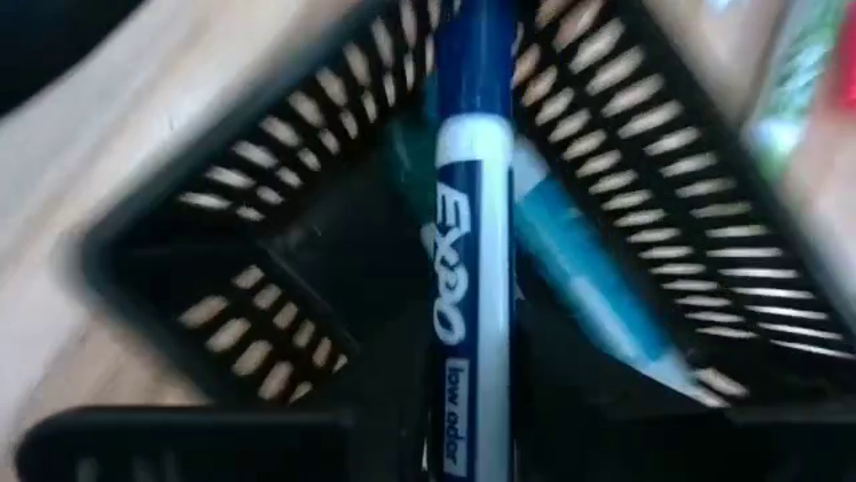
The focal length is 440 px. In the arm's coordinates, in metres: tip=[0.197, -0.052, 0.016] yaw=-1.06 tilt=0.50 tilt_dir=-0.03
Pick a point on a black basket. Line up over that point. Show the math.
Black basket: pixel (254, 260)
Spot straight below the gripper: (437, 311)
Error right in the image ~ -0.055 m
Error up in the image ~ 0.017 m
Image right, in the arm's axes = (cos(yaw), sin(yaw)) = (cos(-1.06), sin(-1.06)) = (0.489, -0.872)
Image up, in the arm's axes = (-sin(yaw), cos(yaw)) = (0.872, 0.489)
Move = error right * image right + error up * image up = -0.055 * (0.489, -0.872) + 0.017 * (0.872, 0.489) = (-0.012, 0.056) m
New position = tip + move = (0.197, -0.052) + (-0.012, 0.056) = (0.185, 0.004) m
Length of the move = sqrt((-0.012)**2 + 0.056**2) = 0.057 m
Lined up to begin with (within 0.02 m)? 0.057 >= 0.02, so no
